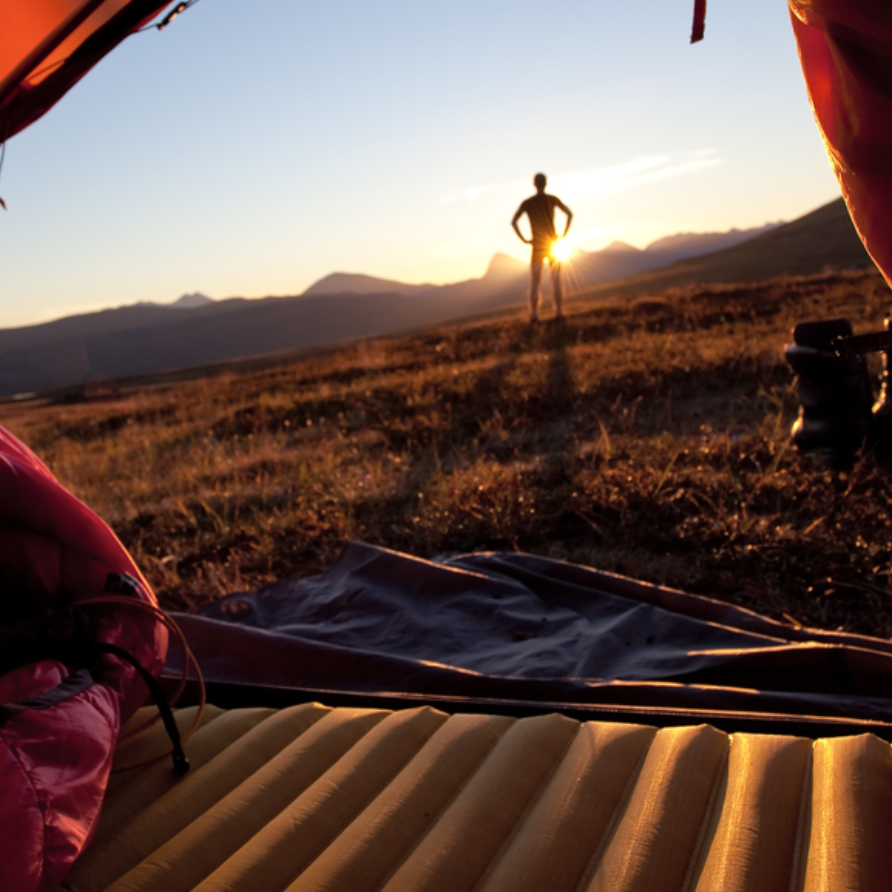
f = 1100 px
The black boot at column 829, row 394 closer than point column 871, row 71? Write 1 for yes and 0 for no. 0
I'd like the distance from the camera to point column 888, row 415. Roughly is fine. approximately 160 centimetres
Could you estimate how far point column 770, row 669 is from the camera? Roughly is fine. approximately 113 centimetres
